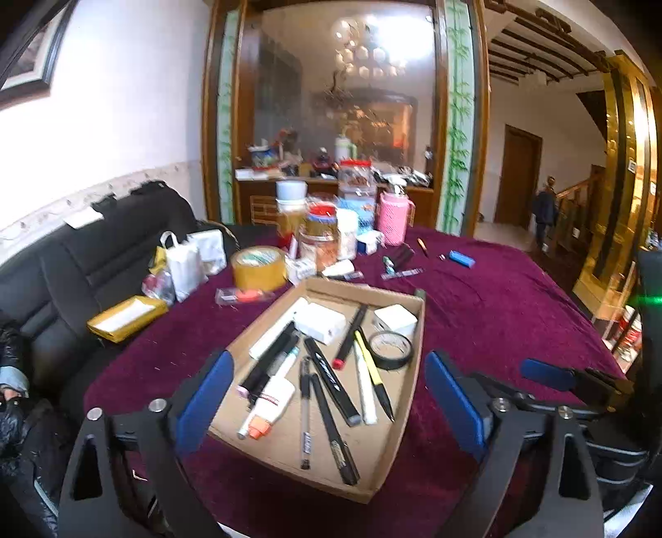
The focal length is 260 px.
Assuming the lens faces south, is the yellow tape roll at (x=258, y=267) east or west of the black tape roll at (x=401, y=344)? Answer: east
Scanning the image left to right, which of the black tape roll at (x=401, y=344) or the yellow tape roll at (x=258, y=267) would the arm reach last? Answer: the black tape roll
